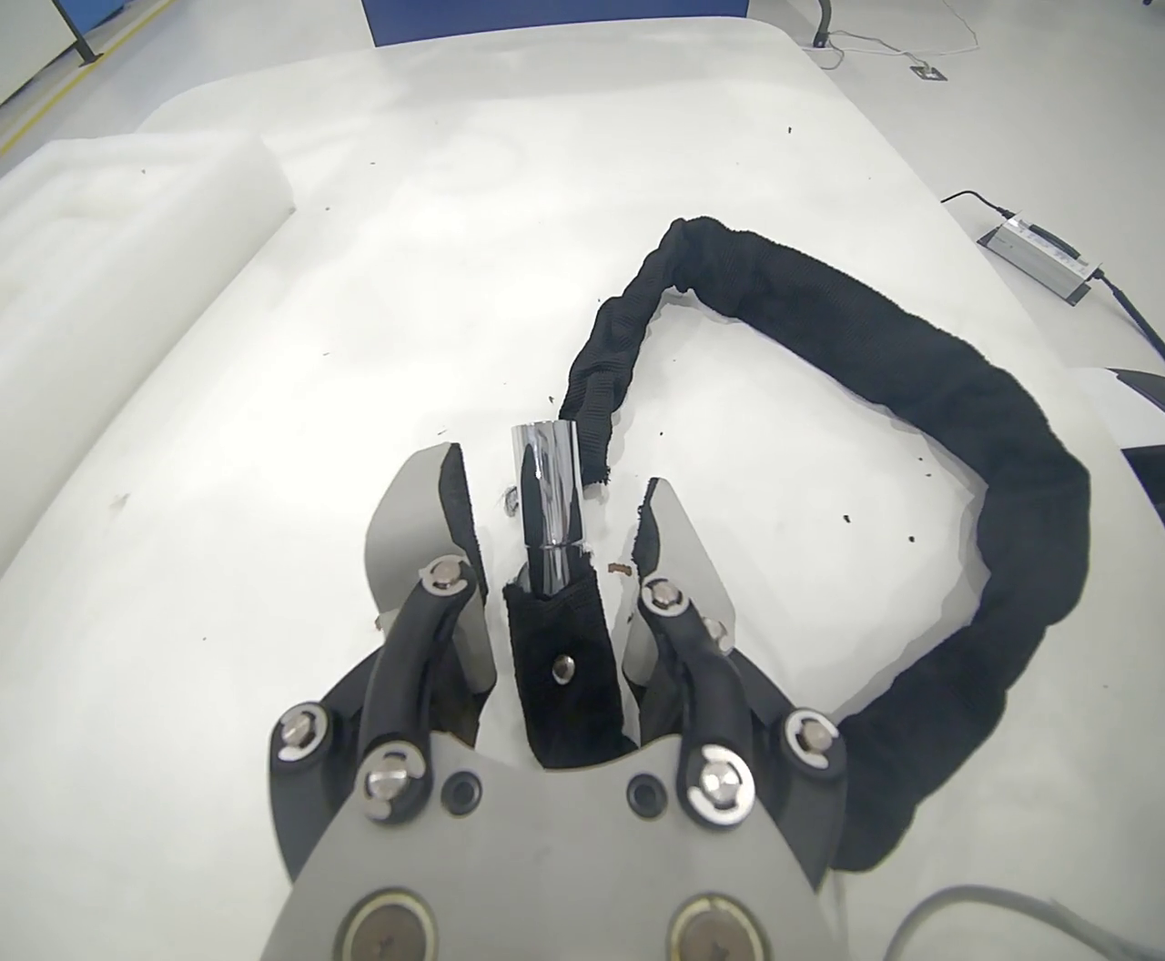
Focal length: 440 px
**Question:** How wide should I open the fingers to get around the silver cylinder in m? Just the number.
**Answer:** 0.017

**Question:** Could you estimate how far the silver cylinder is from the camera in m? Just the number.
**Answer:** 0.123

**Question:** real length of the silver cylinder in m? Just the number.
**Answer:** 0.047

